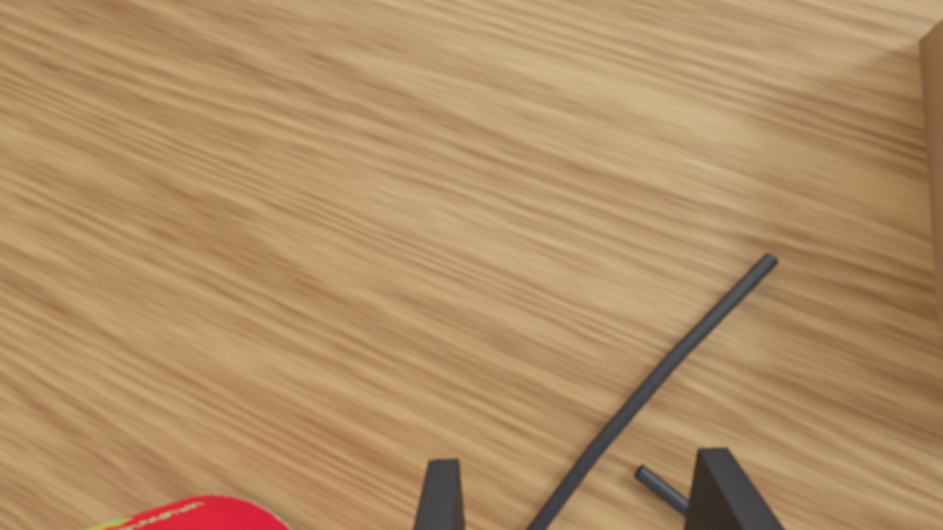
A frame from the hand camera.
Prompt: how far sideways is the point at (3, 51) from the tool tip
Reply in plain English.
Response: Maybe 8.0 inches to the left.

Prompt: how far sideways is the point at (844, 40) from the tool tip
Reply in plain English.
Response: Maybe 3.8 inches to the right.

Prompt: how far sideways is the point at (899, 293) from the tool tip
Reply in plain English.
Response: Maybe 4.0 inches to the right.

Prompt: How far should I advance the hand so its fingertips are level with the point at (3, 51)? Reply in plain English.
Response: That'd be 6.0 inches.

